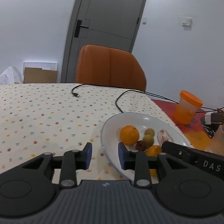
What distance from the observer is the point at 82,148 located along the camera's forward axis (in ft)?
0.734

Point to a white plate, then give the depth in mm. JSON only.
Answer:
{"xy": [107, 124], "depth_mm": 249}

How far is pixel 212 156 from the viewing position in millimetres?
93

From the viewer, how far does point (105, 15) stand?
123.9 cm

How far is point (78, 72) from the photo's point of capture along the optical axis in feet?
1.637

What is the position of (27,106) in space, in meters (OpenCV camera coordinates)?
(-0.217, -0.015, 0.281)

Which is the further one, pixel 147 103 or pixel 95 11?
pixel 95 11

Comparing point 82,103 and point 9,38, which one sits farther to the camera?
point 9,38

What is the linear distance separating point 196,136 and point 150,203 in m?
0.450

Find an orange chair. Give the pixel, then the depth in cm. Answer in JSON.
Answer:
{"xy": [110, 67], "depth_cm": 66.7}

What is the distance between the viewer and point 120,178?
0.624 feet

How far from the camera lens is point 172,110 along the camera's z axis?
20.04 inches

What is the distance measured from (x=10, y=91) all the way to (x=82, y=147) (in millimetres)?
321

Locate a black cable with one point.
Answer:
[116,102]

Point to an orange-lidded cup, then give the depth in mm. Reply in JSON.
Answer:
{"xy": [187, 108], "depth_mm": 403}

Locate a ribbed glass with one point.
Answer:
[222, 139]

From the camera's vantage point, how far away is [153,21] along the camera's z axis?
1152mm

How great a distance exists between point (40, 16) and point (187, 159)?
1709 mm

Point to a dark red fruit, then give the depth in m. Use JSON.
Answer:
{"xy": [141, 145], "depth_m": 0.243}

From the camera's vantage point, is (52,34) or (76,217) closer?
(76,217)

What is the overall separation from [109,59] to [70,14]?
1067mm

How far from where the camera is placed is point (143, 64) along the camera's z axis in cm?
140.5

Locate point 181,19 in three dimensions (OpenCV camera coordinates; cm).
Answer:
(63.1, -82.6, 79.7)
